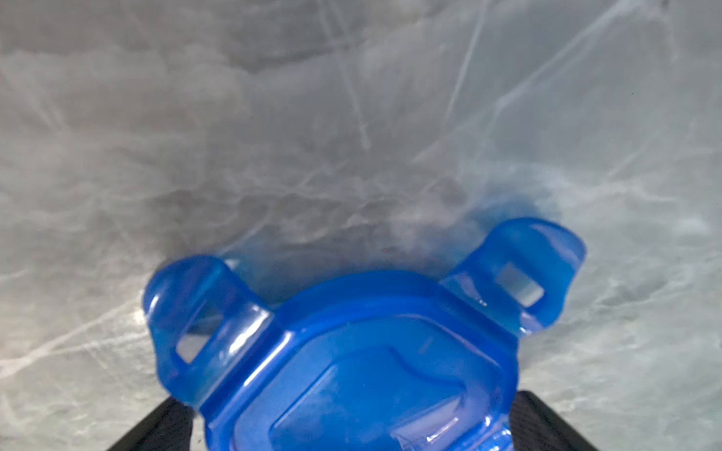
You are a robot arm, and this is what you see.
[request] What's the range from the camera to point (577, 223) in inches? Answer in JSON.
[reply] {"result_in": 3.4}
[request] How far is point (597, 234) from me, looking through this camera in inches? Answer in JSON.
[reply] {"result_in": 3.5}
[request] What depth would a depth sensor at the camera report for point (340, 261) in inches? Answer in JSON.
[reply] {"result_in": 3.2}
[request] Compare the depth of point (381, 253) and point (485, 437). Which is farther? Answer in JSON.
[reply] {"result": "point (485, 437)"}
[request] Could you check if point (691, 154) is closer to the camera than 2 inches? Answer in JSON.
[reply] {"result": false}
[request] How far away from the viewer does point (371, 323) sit in inches? Answer in JSON.
[reply] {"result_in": 3.0}
